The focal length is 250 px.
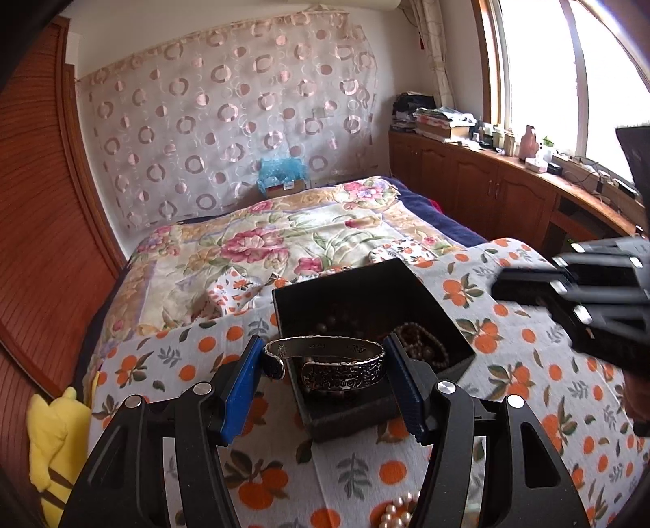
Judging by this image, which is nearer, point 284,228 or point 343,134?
point 284,228

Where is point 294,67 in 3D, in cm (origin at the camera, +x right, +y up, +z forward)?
(-22.0, 153.4, 135.2)

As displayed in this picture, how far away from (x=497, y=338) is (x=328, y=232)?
2.679 ft

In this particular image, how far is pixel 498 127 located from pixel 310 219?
1.496m

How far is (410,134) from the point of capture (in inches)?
64.92

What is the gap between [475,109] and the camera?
1.310m

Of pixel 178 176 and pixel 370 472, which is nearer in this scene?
pixel 370 472

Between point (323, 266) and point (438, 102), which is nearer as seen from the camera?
point (323, 266)

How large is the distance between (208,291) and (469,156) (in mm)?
1538

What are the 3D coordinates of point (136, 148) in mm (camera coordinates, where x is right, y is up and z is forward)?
(-1396, 947, 1280)

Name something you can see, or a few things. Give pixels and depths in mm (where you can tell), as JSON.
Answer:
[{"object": "engraved silver cuff bracelet", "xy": [325, 358]}, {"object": "black jewelry box", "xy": [439, 309], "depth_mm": 186}]

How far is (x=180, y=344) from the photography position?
0.248 metres

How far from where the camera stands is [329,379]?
0.290 feet

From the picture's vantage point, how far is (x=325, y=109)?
161.2 cm

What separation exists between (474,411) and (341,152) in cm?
206.7

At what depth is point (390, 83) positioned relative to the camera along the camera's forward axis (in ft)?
5.213

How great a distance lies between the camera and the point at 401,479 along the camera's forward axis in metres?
0.132

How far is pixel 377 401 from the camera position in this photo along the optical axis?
0.134 meters
